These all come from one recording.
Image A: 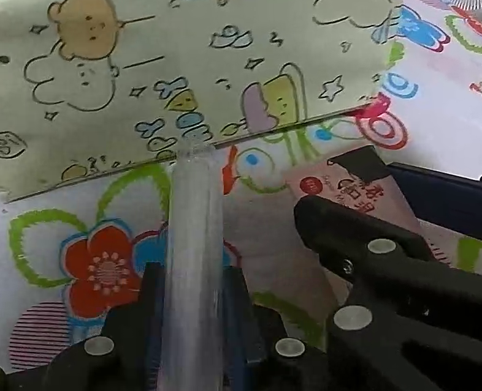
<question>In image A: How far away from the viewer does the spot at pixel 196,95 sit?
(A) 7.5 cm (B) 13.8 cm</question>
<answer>B</answer>
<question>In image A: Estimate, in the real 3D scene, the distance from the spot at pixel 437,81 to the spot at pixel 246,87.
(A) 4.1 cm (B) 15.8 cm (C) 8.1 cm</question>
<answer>B</answer>
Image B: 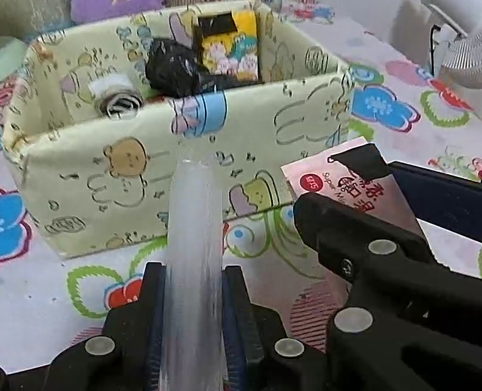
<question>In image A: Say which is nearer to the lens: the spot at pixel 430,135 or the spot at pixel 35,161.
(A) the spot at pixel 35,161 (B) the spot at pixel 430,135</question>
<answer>A</answer>
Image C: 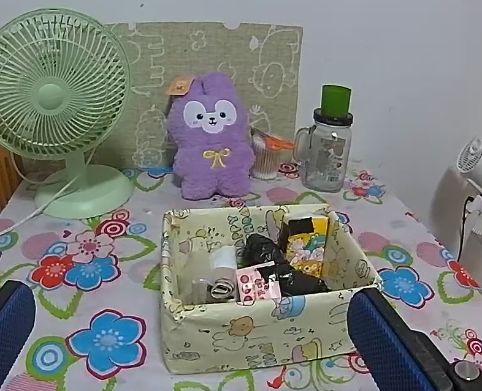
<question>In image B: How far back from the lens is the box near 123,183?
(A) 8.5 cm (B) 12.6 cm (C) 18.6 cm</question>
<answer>C</answer>
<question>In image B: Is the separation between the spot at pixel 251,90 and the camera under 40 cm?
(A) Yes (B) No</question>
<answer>A</answer>
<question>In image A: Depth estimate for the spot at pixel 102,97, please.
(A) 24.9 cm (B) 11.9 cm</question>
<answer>B</answer>
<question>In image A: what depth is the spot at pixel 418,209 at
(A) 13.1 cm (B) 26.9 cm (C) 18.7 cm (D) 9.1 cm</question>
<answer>A</answer>
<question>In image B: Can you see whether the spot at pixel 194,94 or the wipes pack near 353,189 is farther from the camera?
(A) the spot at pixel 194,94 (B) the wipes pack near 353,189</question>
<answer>A</answer>
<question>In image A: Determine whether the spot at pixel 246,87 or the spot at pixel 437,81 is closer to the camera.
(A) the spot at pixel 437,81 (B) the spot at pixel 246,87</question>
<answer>B</answer>
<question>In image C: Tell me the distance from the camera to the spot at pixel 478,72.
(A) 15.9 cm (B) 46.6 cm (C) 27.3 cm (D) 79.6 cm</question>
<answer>D</answer>
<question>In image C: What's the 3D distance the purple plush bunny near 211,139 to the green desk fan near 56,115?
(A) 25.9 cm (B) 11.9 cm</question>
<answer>A</answer>
